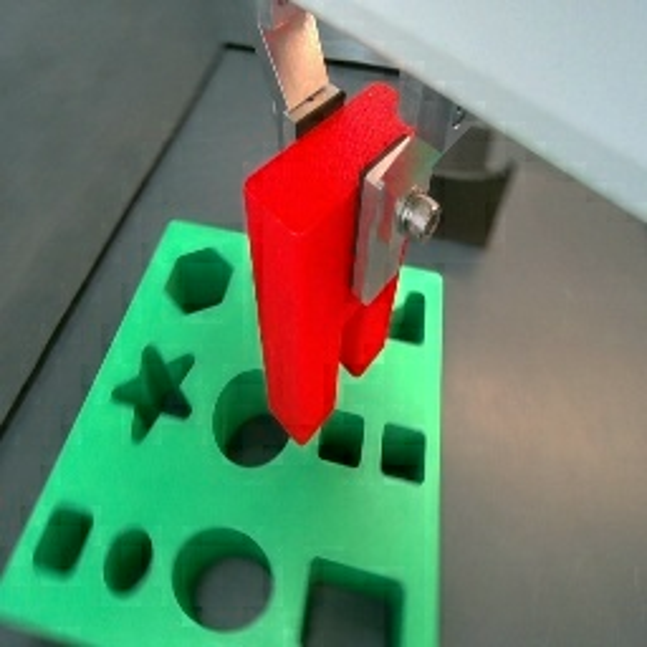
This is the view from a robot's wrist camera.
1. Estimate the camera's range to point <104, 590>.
20.9 centimetres.
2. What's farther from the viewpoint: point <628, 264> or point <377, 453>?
Point <628, 264>.
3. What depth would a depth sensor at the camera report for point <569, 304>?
36.3 centimetres.
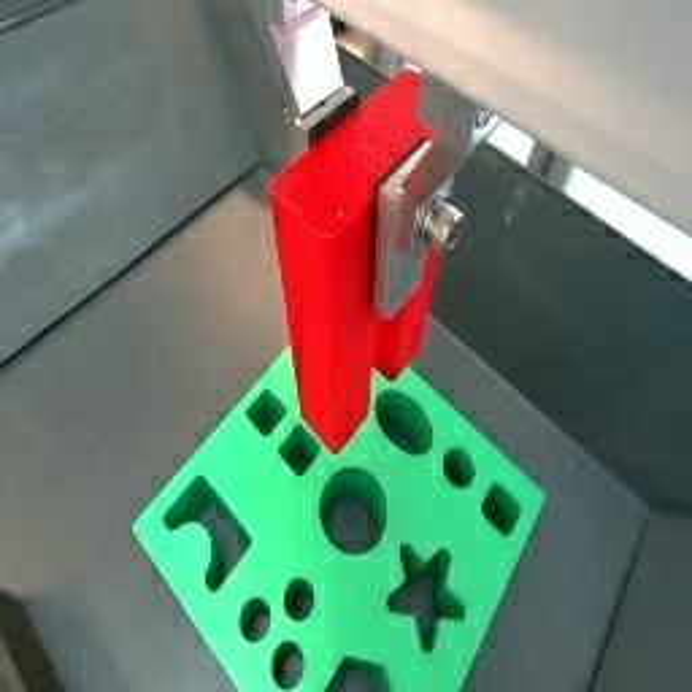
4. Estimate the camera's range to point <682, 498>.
36.2 centimetres.
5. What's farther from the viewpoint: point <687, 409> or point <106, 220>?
Point <106, 220>.
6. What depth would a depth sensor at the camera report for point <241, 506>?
32.5 centimetres.
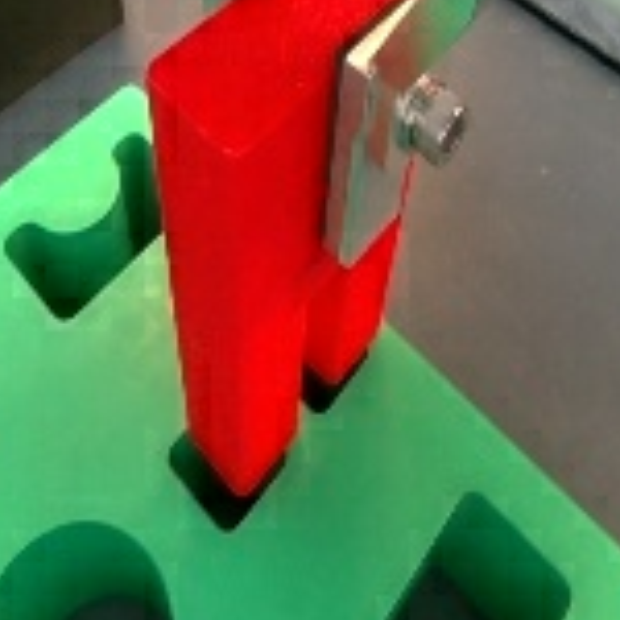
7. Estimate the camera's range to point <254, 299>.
13.3 centimetres.
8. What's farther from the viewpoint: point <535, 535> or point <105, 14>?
Point <105, 14>.
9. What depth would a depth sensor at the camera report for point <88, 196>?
23.2 centimetres.
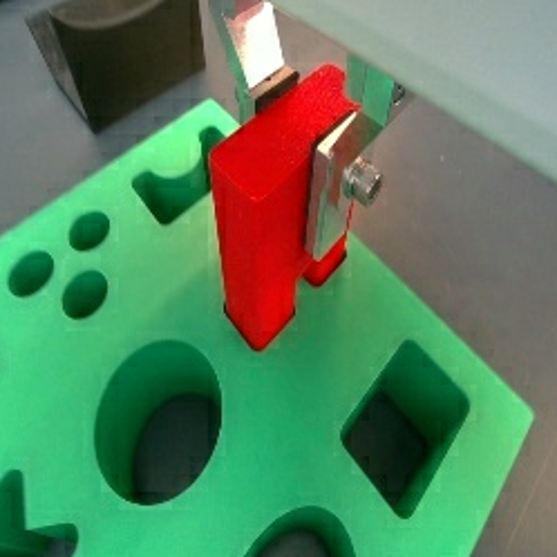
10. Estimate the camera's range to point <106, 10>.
32.8 centimetres.
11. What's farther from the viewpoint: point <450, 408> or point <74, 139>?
Point <74, 139>.
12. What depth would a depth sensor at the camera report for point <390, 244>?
25.5 centimetres.
